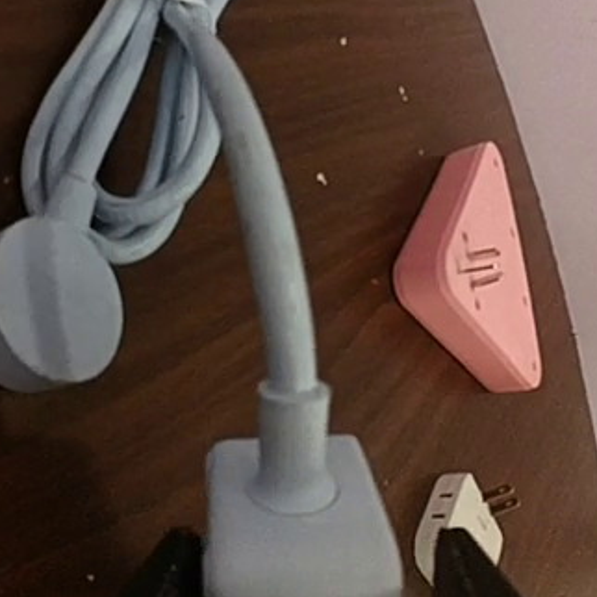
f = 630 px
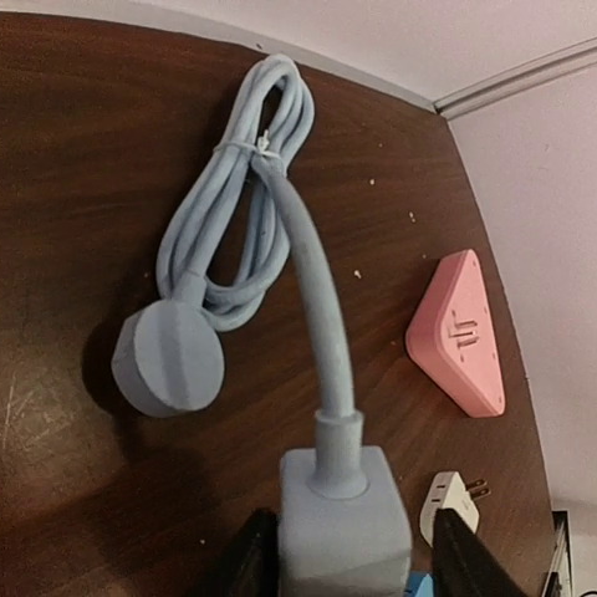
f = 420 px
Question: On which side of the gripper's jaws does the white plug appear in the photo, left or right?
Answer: right

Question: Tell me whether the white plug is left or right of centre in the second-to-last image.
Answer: right

